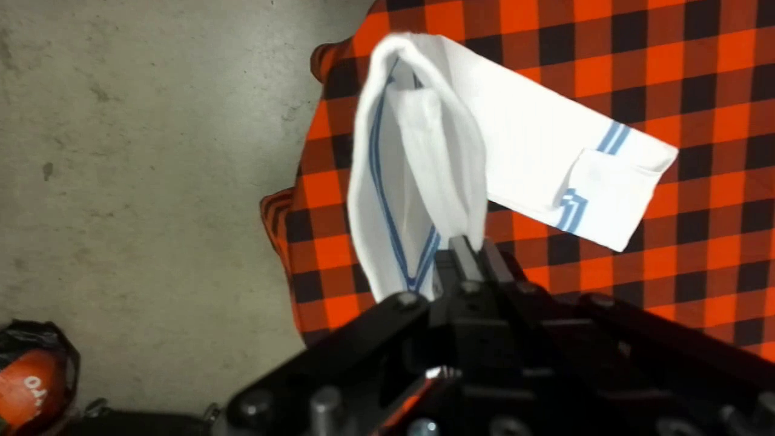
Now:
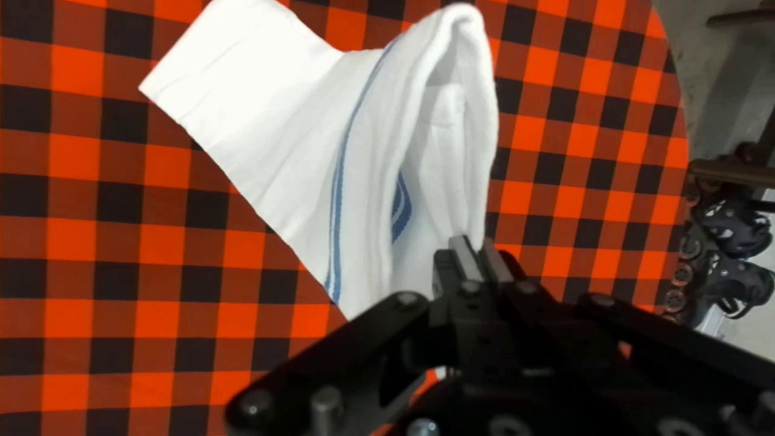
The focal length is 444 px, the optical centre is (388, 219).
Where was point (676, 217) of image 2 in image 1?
out of view
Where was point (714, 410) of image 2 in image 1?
on the gripper
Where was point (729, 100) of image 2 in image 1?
out of view
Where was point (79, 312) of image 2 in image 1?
hidden
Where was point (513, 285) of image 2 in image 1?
on the gripper
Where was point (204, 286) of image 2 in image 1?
hidden
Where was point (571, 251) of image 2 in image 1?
out of view
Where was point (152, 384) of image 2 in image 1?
hidden
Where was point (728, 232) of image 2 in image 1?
out of view
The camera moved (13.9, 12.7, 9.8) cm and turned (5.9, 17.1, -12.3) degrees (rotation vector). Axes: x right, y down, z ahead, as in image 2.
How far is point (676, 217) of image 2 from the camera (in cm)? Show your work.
Match in image 1: out of view, so can't triangulate
Depth by eye: about 63.8 cm
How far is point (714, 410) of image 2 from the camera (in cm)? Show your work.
Match in image 1: it moves with the camera, so can't triangulate
Depth by eye: about 9.9 cm
